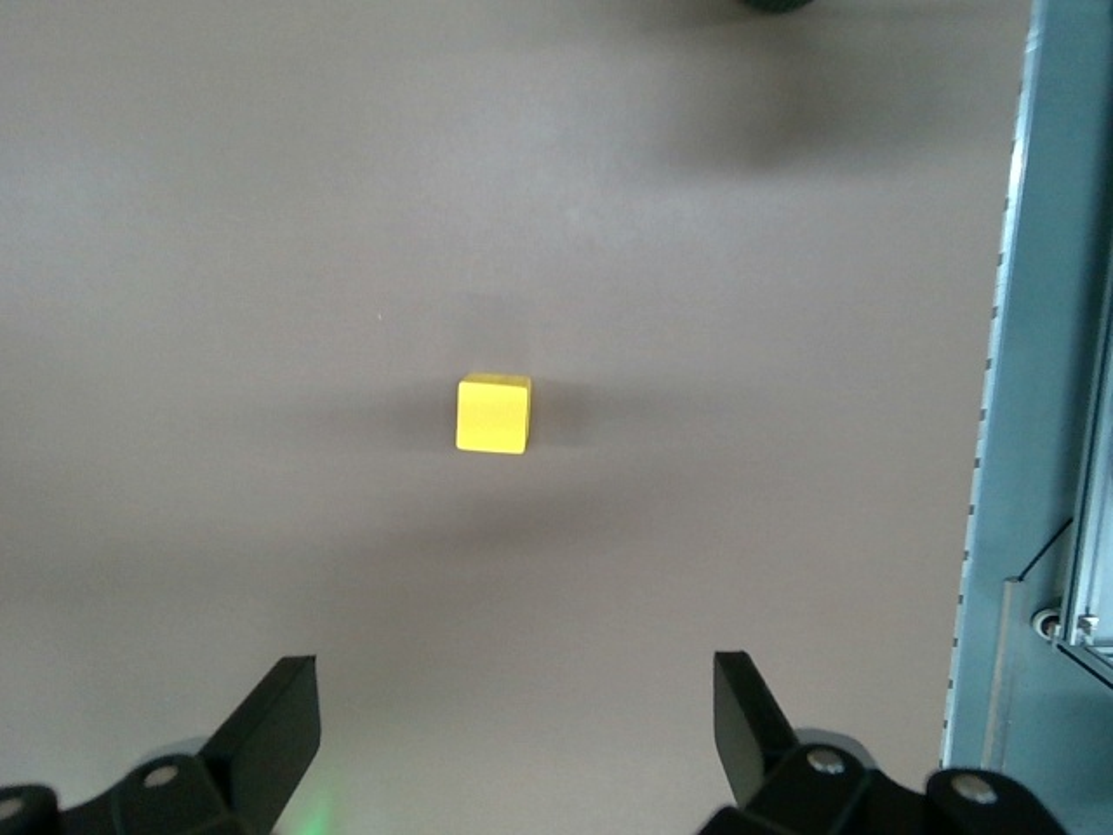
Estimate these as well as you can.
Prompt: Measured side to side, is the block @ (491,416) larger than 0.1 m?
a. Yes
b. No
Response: b

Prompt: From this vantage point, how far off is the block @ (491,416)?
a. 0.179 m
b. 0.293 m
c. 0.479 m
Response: c

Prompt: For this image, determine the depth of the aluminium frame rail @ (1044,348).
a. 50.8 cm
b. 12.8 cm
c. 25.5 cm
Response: a

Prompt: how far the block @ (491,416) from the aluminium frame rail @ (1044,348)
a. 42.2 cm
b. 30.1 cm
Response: a

